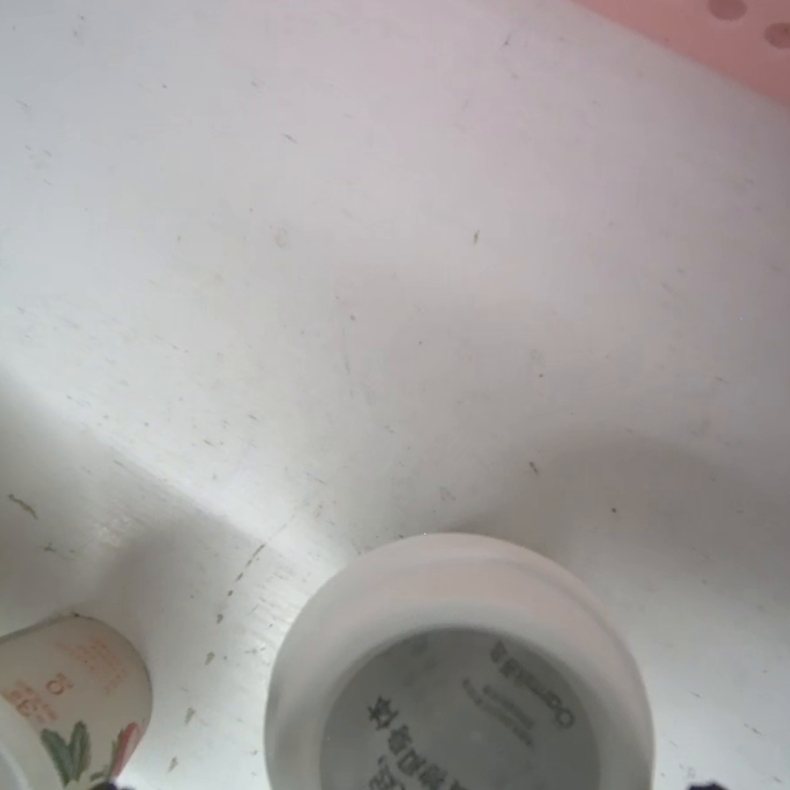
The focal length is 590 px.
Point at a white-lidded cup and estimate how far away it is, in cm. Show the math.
Pixel: (488, 635)
Edge pixels: (266, 752), (652, 752)
Span in pixels = 652 - 266 = 386 px
Physical span ≈ 6.9 cm
Depth = focal length × physical span / span in pixels = 590 × 6.9 / 386 = 10.5 cm
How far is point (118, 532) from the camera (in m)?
0.175
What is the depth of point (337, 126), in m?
0.160
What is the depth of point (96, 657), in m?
0.162
